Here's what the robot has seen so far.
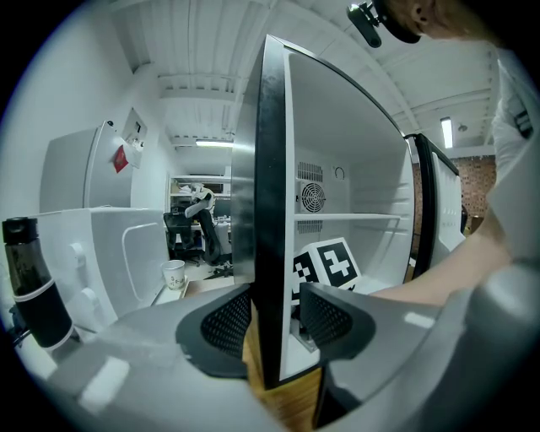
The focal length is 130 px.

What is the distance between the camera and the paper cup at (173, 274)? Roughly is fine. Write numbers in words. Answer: Thirty centimetres.
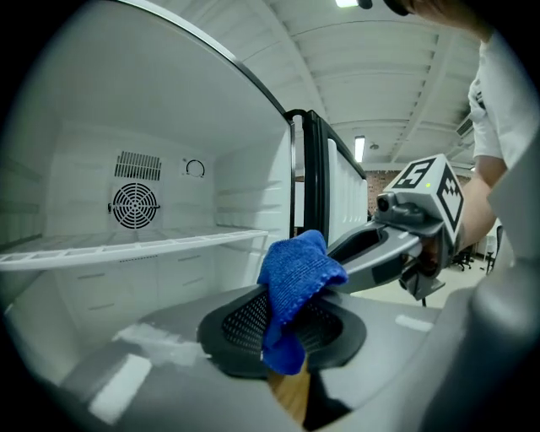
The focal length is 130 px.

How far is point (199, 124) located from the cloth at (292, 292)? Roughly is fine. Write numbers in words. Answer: Twenty-eight centimetres.
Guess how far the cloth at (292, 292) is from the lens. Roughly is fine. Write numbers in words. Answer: Eight centimetres.
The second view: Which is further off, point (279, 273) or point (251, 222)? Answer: Point (251, 222).
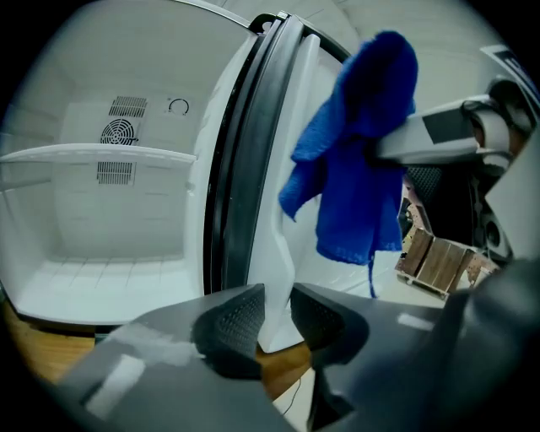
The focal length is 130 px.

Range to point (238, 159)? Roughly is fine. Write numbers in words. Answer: Nine centimetres.
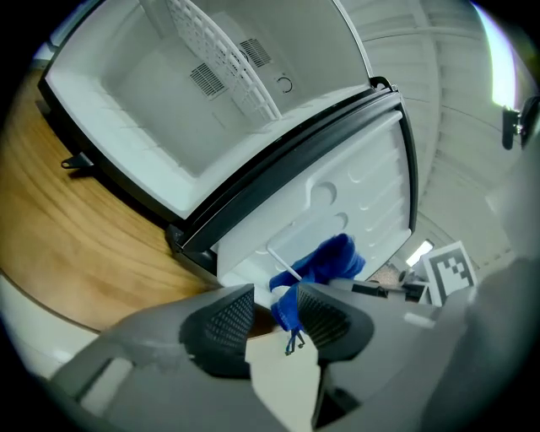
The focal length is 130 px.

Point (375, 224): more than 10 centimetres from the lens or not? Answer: Yes.
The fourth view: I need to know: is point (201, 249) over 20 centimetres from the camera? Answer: No.
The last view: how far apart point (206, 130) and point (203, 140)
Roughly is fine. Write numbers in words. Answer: Three centimetres.
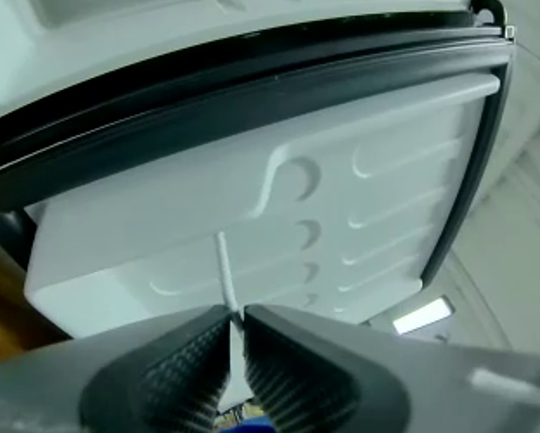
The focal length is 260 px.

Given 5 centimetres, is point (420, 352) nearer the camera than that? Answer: No.
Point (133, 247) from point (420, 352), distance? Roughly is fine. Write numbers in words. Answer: Eleven centimetres.
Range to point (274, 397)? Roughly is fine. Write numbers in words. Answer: Ten centimetres.
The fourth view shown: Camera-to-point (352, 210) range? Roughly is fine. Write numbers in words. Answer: Nineteen centimetres.
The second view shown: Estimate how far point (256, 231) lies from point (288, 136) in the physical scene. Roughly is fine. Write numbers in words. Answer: Eighteen centimetres.
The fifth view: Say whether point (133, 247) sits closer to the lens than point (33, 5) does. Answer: Yes.
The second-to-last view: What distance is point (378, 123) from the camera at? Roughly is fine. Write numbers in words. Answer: Twelve centimetres.
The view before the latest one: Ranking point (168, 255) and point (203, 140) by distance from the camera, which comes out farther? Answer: Point (203, 140).
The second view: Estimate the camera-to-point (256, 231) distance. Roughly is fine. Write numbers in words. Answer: Twenty-one centimetres.
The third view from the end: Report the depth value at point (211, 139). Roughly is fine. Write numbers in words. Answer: Eleven centimetres.
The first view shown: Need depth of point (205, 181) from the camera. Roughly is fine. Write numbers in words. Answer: Two hundred ninety-five centimetres.
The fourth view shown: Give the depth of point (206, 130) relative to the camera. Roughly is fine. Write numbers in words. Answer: Twenty-seven centimetres.
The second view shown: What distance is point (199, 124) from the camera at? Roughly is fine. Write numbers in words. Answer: Seventeen centimetres.
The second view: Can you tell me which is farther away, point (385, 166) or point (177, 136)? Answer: Point (385, 166).
